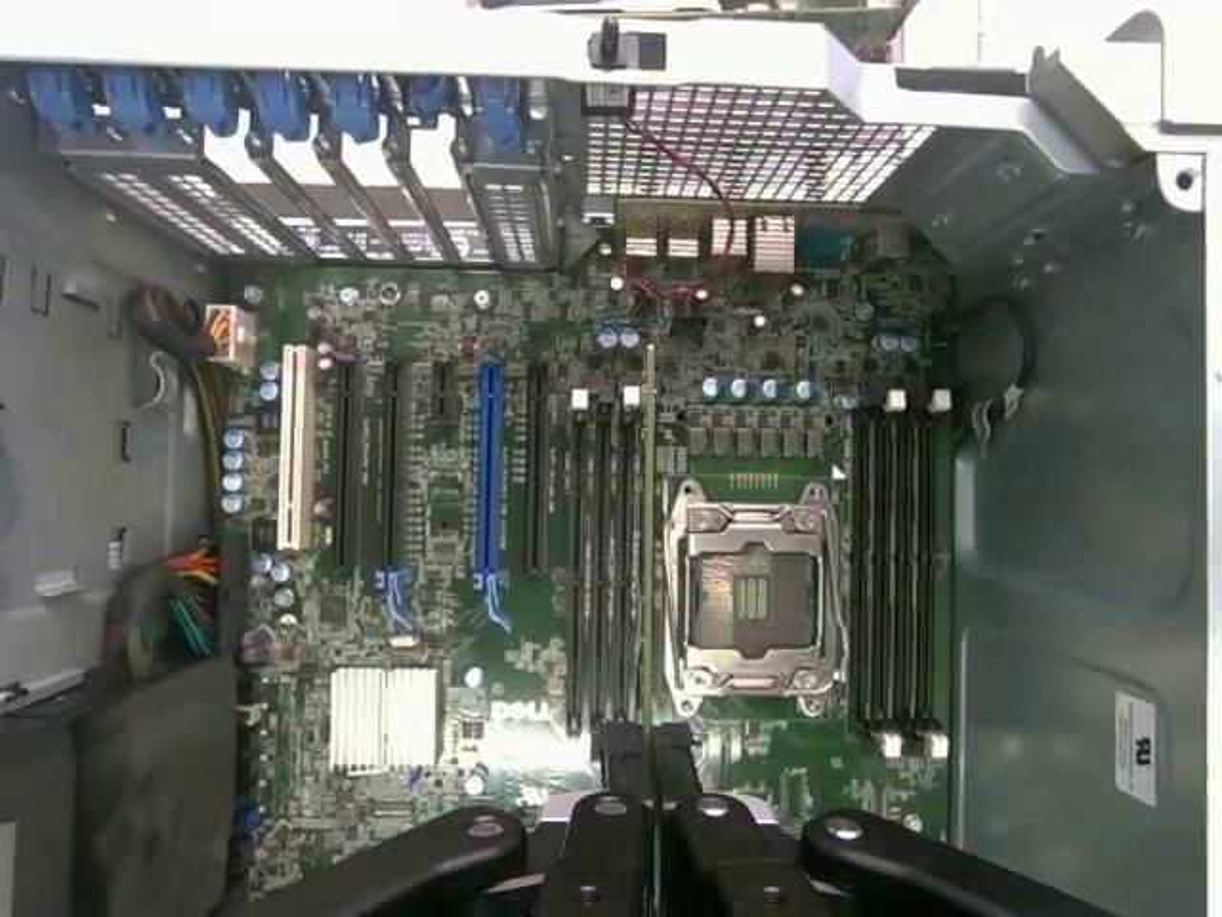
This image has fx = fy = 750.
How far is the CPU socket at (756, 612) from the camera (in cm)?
32.6
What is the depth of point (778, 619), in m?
0.328
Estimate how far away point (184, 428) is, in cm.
30.5
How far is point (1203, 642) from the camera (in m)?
0.190
